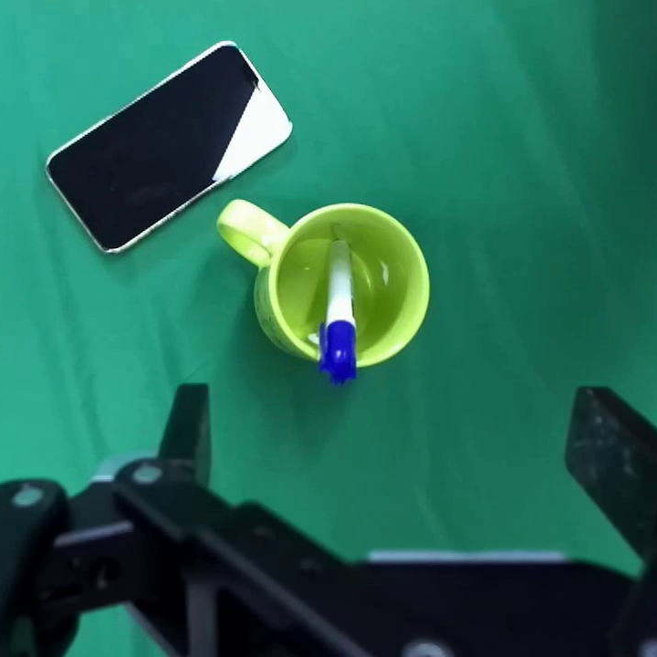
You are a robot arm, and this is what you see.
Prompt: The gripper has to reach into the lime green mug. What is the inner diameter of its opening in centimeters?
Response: 8

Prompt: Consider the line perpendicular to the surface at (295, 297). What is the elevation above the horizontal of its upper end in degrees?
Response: 89

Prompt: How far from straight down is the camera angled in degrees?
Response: 12

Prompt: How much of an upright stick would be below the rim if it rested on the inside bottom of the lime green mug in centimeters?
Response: 9

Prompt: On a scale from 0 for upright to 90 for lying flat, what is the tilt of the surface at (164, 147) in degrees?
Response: 90

